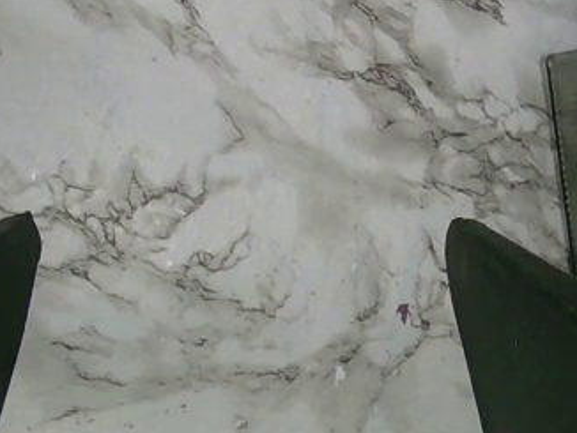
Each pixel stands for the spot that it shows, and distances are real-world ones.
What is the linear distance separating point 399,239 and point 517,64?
0.452ft

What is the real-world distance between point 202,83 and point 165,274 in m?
0.069

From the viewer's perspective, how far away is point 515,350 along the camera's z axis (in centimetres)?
11.2

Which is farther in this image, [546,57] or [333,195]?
[546,57]

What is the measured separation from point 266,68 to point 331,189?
5.9cm

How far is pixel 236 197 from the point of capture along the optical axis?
0.258m

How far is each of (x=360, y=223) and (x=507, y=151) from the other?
0.396 ft

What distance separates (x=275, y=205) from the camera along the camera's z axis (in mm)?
270

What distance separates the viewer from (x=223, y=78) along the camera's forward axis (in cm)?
25.3

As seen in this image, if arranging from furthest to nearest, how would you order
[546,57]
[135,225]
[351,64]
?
[546,57], [351,64], [135,225]

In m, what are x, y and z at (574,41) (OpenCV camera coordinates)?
(0.177, -0.109, 0.423)

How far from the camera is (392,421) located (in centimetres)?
31.7

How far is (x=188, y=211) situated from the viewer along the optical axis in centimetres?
24.4

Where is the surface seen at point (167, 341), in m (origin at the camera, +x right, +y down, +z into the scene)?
(-0.041, 0.042, 0.241)

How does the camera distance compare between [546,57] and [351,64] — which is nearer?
[351,64]

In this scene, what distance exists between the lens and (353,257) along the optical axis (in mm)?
299

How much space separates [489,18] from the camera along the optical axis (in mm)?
363

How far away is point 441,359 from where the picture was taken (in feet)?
1.114

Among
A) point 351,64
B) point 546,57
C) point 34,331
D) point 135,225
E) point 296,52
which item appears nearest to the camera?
point 34,331

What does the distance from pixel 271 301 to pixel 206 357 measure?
35 mm

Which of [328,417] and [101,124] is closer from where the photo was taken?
[101,124]

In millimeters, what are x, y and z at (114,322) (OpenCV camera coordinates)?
(-56, 34, 227)

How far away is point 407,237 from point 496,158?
82 mm
